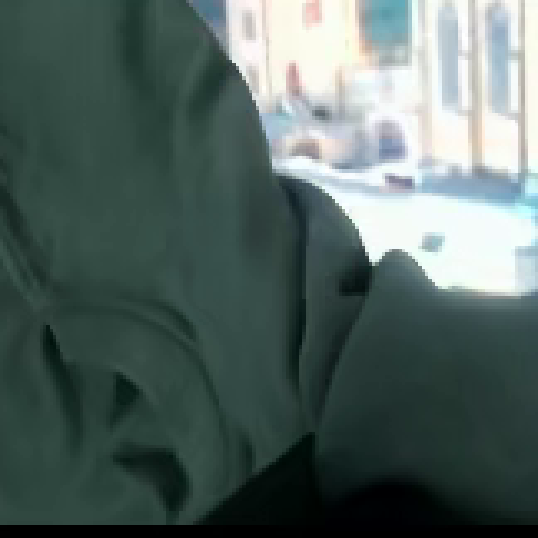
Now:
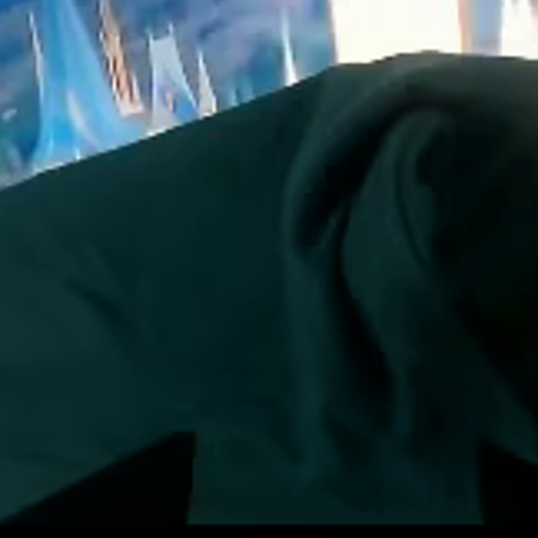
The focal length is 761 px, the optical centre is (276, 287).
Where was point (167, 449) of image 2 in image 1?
on the gripper
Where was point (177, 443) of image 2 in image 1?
on the gripper
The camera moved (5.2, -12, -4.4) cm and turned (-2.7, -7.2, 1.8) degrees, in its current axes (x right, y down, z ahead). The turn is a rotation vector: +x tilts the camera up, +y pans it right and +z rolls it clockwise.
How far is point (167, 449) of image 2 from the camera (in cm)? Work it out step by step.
In image 1: it moves with the camera, so can't triangulate
Estimated depth ≈ 14.7 cm
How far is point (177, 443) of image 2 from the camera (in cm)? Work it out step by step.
In image 1: it moves with the camera, so can't triangulate
Estimated depth ≈ 15.3 cm
